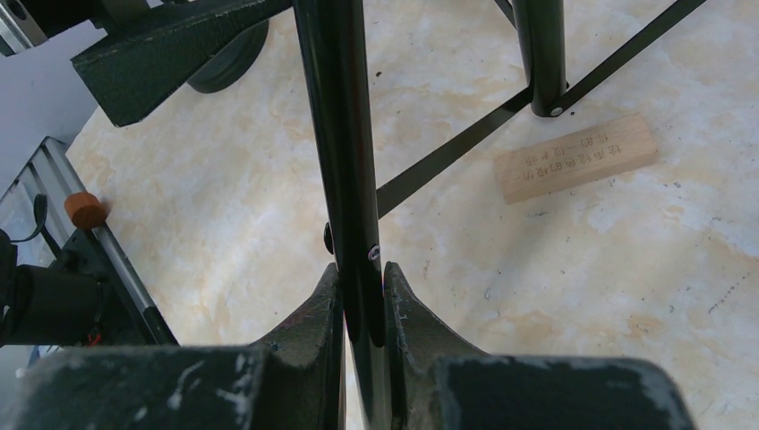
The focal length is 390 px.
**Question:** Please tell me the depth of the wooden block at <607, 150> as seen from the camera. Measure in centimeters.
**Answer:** 19.4 centimeters.

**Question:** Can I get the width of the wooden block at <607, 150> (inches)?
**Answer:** 1.0 inches.

